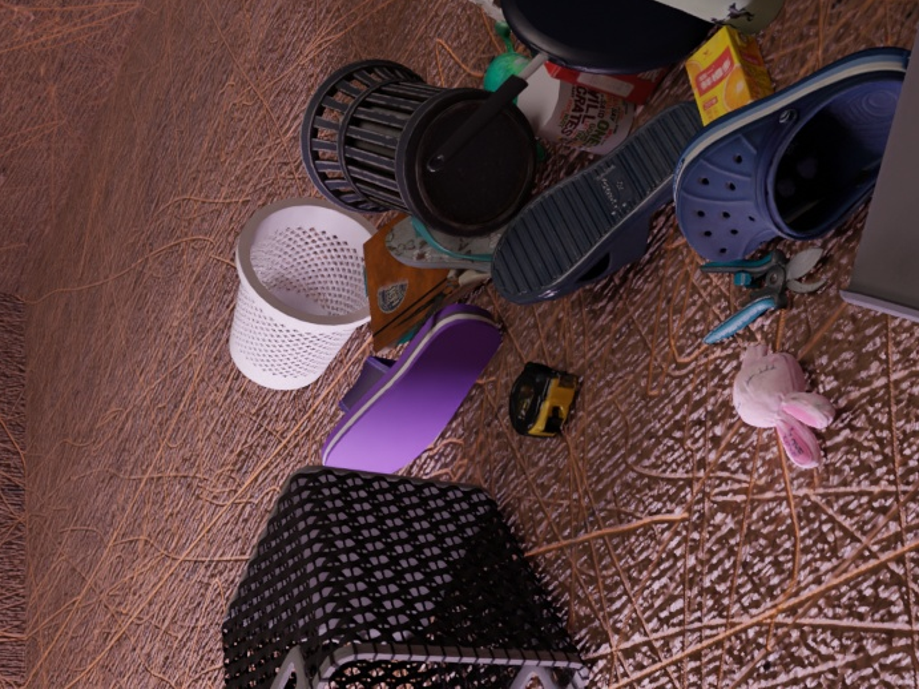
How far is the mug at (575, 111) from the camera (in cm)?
120.8
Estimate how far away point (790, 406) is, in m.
0.901
